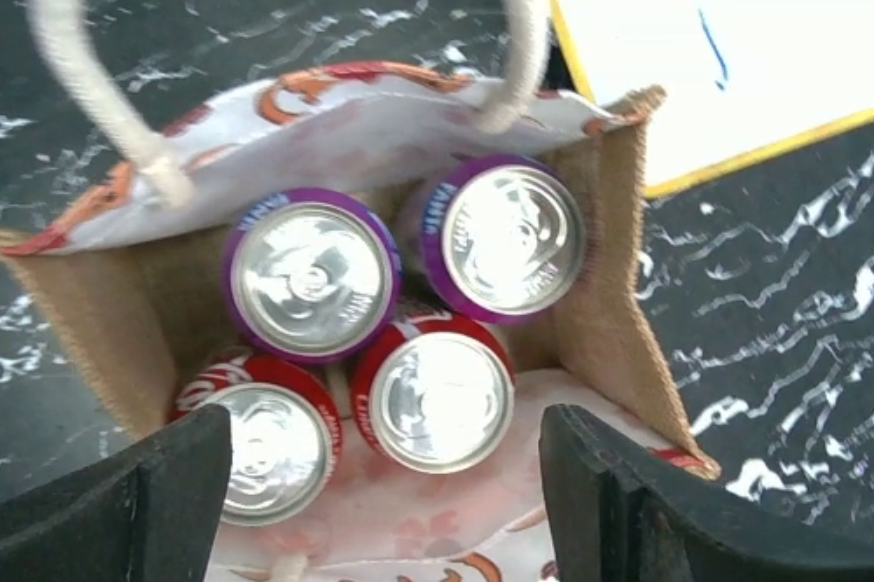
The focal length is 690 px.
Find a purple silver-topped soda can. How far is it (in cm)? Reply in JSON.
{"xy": [312, 261], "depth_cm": 24.1}
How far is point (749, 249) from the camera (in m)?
0.40
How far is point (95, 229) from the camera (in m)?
0.21
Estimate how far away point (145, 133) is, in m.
0.18
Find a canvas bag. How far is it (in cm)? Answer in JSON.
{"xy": [121, 275], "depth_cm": 27.6}
